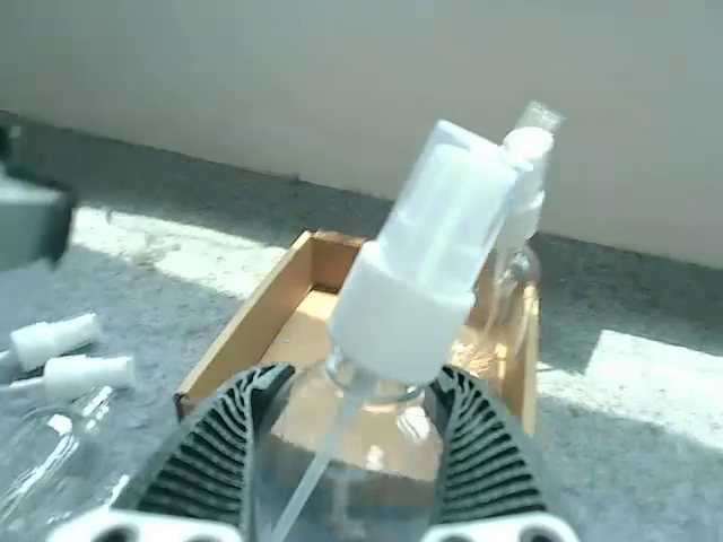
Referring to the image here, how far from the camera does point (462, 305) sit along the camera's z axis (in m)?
0.08

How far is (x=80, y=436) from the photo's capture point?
0.25 meters

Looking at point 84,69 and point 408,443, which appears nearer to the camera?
point 408,443

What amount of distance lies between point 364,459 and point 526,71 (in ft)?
1.21

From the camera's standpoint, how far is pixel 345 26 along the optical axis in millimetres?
416

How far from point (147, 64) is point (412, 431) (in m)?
0.52

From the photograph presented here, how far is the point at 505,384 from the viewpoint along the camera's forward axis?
0.927ft

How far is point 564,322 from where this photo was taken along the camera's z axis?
0.34m

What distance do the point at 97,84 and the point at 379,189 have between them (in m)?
0.32

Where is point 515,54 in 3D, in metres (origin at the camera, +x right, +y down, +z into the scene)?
(0.106, -0.162, 0.382)

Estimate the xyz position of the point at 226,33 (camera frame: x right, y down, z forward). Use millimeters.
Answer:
(-132, -212, 455)

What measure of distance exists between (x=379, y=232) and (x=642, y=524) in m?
0.27

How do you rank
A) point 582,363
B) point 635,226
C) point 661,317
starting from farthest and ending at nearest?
1. point 635,226
2. point 661,317
3. point 582,363

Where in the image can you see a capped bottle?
[424,260]

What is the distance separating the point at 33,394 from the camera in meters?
0.27

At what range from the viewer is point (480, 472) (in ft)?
0.28

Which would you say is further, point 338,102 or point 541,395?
point 338,102

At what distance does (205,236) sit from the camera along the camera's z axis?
1.341ft
